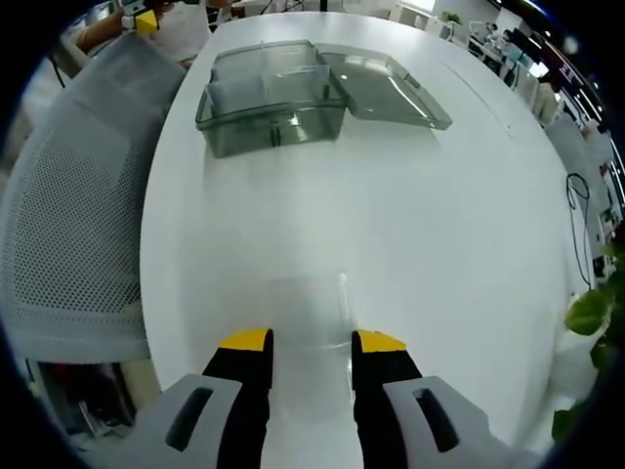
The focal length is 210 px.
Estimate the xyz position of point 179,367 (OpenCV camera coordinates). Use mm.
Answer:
(-98, 95, 106)

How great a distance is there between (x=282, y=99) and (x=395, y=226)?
0.494 ft

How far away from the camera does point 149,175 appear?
0.500 feet

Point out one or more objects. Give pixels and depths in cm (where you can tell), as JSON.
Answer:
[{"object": "box", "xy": [274, 132], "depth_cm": 14.0}, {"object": "faint clear pane", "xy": [308, 308]}]

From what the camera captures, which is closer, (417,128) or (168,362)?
(168,362)

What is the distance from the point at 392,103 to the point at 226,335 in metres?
0.240

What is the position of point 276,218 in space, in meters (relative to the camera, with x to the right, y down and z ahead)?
(-0.025, -0.014, 0.143)

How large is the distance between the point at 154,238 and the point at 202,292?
66mm

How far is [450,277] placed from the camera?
0.135m

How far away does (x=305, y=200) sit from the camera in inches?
5.83

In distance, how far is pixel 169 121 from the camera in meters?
0.177

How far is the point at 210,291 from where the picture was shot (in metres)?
0.125

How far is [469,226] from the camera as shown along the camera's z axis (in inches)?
5.90

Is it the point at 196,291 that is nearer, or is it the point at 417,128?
the point at 196,291

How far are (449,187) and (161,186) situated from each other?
26.9cm

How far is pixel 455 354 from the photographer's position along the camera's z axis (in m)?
0.116

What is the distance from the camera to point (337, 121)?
0.463 ft

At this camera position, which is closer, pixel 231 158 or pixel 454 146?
pixel 231 158
